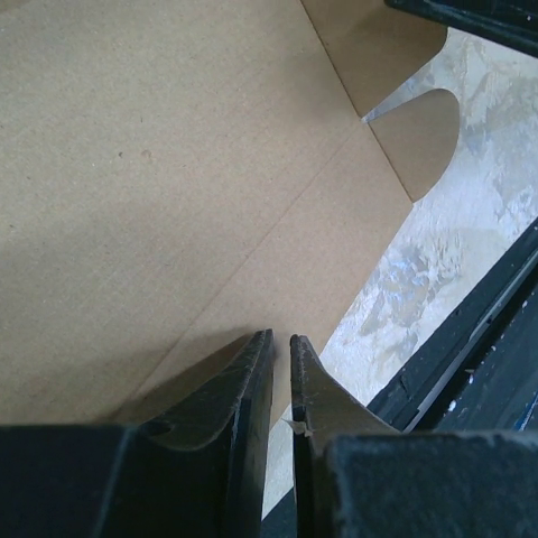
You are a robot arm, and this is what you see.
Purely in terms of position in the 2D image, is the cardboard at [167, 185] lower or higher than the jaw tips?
Higher.

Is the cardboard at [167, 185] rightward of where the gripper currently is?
No.

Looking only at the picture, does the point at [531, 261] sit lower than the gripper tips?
No.

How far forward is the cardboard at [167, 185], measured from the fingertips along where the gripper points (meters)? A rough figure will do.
0.03 meters.

